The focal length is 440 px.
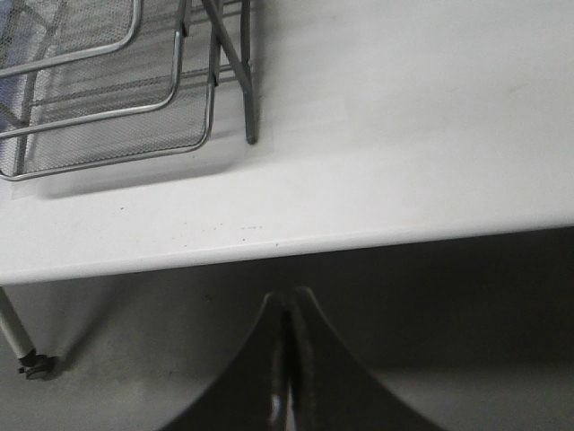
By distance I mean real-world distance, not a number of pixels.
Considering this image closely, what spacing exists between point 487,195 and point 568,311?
79.3 centimetres

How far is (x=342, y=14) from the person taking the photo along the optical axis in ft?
1.570

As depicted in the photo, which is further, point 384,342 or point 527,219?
point 384,342

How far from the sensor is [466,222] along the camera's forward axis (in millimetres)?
352

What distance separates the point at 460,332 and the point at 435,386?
13.4cm

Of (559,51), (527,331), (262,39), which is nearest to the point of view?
(559,51)

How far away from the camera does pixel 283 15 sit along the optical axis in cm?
50.2

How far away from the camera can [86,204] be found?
472mm

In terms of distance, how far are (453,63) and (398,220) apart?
0.539 ft

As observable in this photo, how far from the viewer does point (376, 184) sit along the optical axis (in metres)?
0.387

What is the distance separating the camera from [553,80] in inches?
14.97

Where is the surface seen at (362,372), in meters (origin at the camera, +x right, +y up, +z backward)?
(0.013, -0.028, -0.075)

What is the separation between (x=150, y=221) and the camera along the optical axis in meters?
0.439

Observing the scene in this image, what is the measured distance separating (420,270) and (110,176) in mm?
838

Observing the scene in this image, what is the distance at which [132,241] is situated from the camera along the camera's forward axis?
435mm

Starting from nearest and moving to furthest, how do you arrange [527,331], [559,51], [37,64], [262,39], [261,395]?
[261,395]
[37,64]
[559,51]
[262,39]
[527,331]

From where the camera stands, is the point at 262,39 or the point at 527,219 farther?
the point at 262,39

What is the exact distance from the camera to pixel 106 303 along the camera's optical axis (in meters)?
1.374

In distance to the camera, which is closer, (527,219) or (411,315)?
(527,219)

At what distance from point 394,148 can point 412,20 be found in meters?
0.150

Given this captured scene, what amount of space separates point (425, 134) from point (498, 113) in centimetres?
6.1

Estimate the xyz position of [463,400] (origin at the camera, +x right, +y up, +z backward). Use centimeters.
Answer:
(38.7, -42.3, -96.3)

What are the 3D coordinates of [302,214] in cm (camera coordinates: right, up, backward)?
(1.7, -0.8, -39.5)
